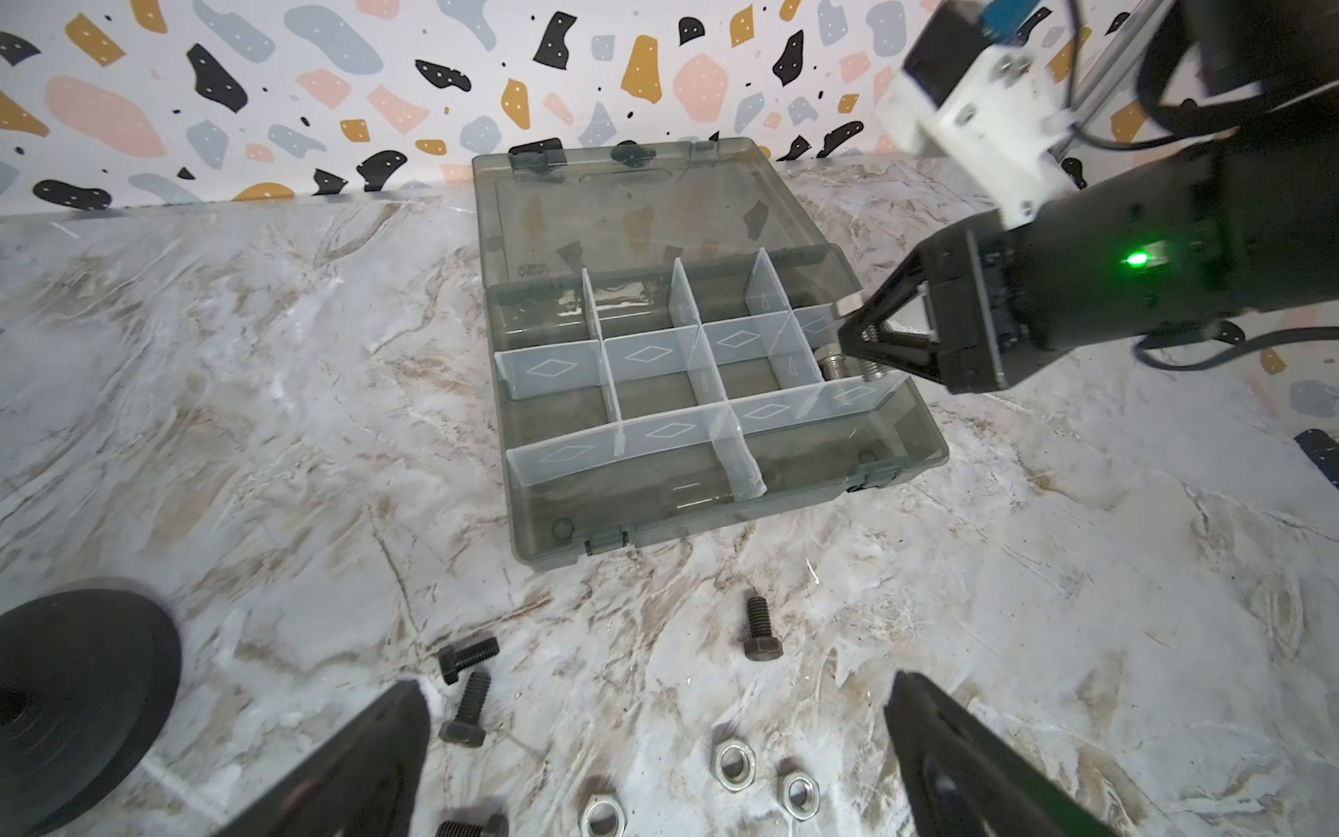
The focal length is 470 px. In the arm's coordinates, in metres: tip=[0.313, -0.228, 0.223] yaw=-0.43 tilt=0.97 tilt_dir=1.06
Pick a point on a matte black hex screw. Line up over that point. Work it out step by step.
Matte black hex screw: pixel (760, 646)
Where the gripper would land: (620, 706)
Error right in the image ≈ 0.082 m
Error up in the image ≈ 0.029 m
Image right, in the arm's axes = (cos(yaw), sin(yaw)) = (cos(-0.43), sin(-0.43)) = (0.909, -0.417)
Image up, in the arm's axes = (-sin(yaw), cos(yaw)) = (0.417, 0.909)
Move = error right * image right + error up * image up = 0.082 * (0.909, -0.417) + 0.029 * (0.417, 0.909) = (0.087, -0.008) m
New position = tip + move = (0.313, -0.228) + (0.087, -0.008) = (0.400, -0.236) m
Length of the move = sqrt(0.087^2 + (-0.008)^2) = 0.087 m
Lined up before moving (within 0.02 m)? 0.087 >= 0.02, so no
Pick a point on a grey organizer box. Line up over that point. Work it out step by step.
Grey organizer box: pixel (676, 425)
Where the gripper would land: (620, 706)
Error right in the image ≈ 0.030 m
Error up in the image ≈ 0.158 m
Image right, in the arm's axes = (cos(yaw), sin(yaw)) = (cos(-0.43), sin(-0.43)) = (0.909, -0.417)
Image up, in the arm's axes = (-sin(yaw), cos(yaw)) = (0.417, 0.909)
Move = error right * image right + error up * image up = 0.030 * (0.909, -0.417) + 0.158 * (0.417, 0.909) = (0.093, 0.131) m
New position = tip + move = (0.313, -0.228) + (0.093, 0.131) = (0.406, -0.097) m
Length of the move = sqrt(0.093^2 + 0.131^2) = 0.161 m
Lined up before moving (within 0.02 m)? 0.161 >= 0.02, so no
